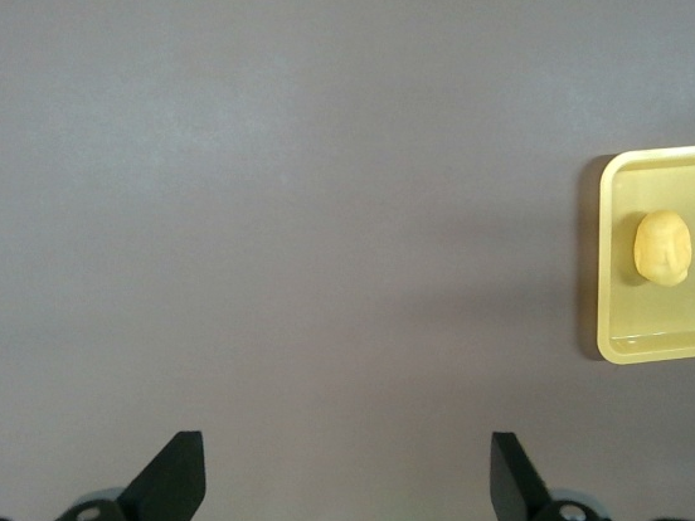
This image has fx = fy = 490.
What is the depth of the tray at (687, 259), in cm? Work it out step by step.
Actual size ≈ 26.0 cm
Edges: (687, 147), (687, 356)
Size in pixels = 356 - 147 = 209 px
Depth = focal length × actual size / size in pixels = 490 × 26.0 / 209 = 61.0 cm
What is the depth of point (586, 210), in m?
0.592
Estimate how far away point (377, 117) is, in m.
0.561
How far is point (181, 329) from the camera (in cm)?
60.5
